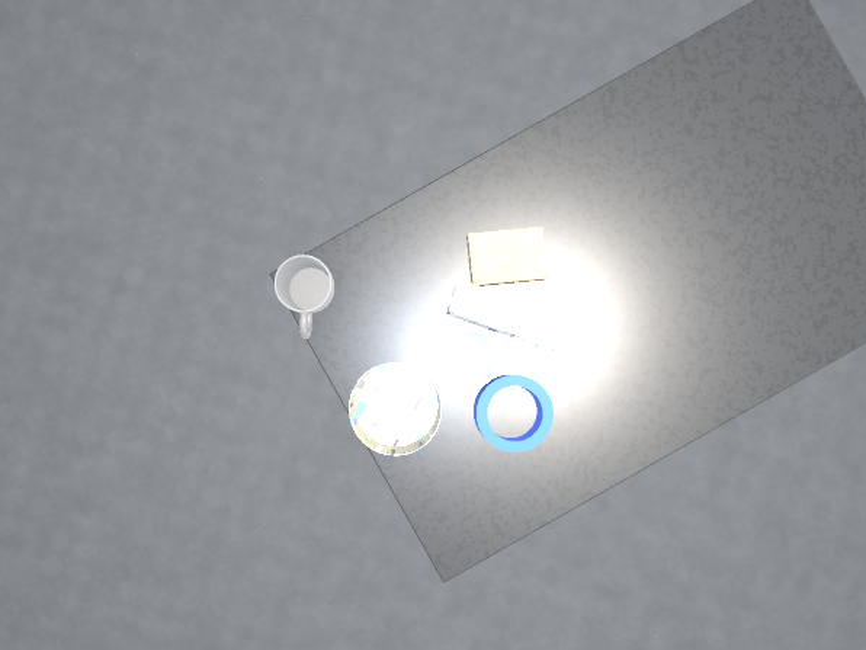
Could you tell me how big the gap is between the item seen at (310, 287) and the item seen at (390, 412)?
about 9.2 centimeters
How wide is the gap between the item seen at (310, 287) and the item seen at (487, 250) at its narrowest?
about 19.2 centimeters
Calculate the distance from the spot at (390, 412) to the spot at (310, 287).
about 21.1 centimeters
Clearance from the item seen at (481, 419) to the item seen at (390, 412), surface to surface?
about 5.0 centimeters
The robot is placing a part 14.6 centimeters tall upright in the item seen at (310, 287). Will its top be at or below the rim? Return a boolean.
false
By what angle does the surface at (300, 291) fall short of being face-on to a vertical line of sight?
about 1 degree
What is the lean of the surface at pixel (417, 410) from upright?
about 90 degrees
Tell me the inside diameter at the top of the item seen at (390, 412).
about 11.9 centimeters
